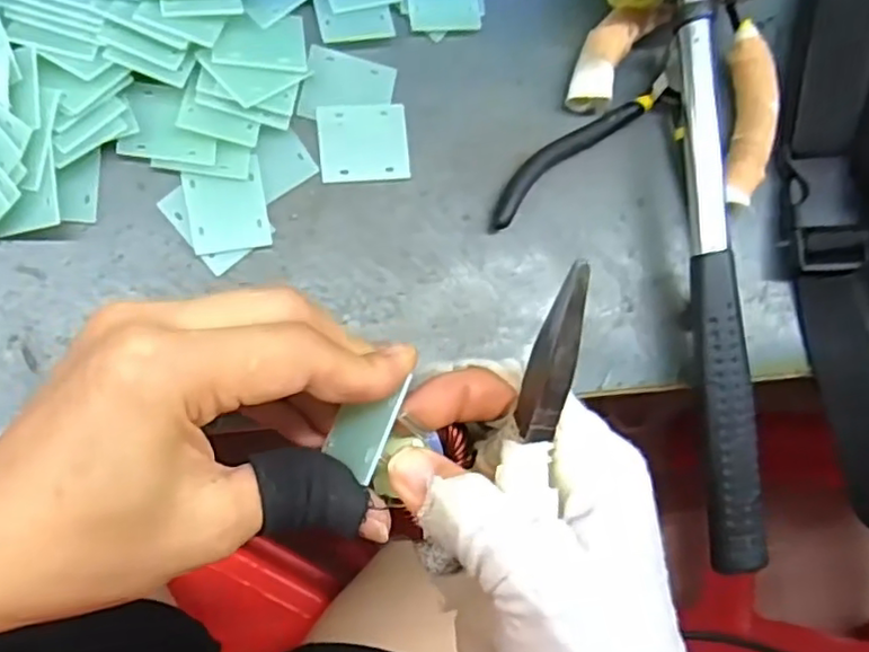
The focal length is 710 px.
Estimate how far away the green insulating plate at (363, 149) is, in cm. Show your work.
Endpoints: (318, 143), (408, 143)
Physical span ≈ 3.5 cm
Span in the image = 408 − 318 = 90 px
Depth = focal length × physical span ÷ span in the image = 710 × 3.5 ÷ 90 = 27.6 cm
